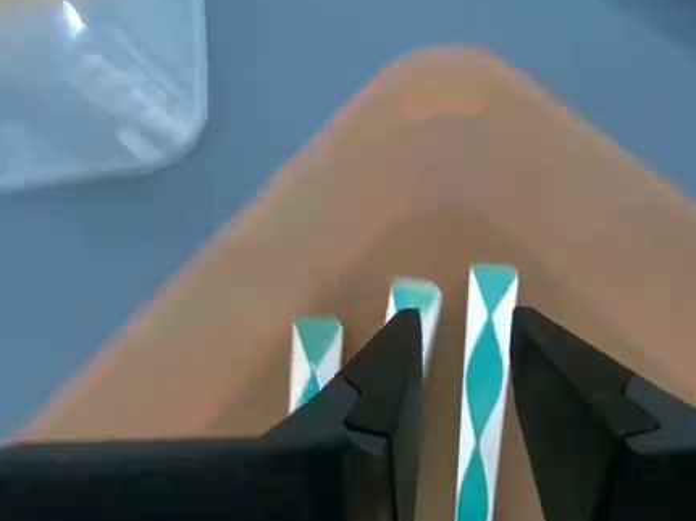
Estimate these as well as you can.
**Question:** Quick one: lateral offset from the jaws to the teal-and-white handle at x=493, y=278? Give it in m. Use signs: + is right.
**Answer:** 0.015

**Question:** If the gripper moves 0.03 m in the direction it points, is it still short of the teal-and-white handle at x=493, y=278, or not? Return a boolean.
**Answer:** true

